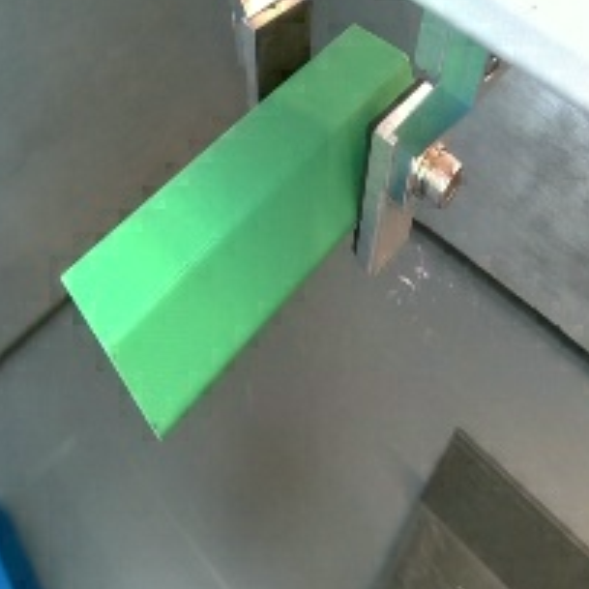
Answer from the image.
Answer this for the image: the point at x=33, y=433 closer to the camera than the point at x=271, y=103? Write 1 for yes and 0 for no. 0
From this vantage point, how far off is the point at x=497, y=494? ~25.2 cm
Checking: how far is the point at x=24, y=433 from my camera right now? ~28.4 cm
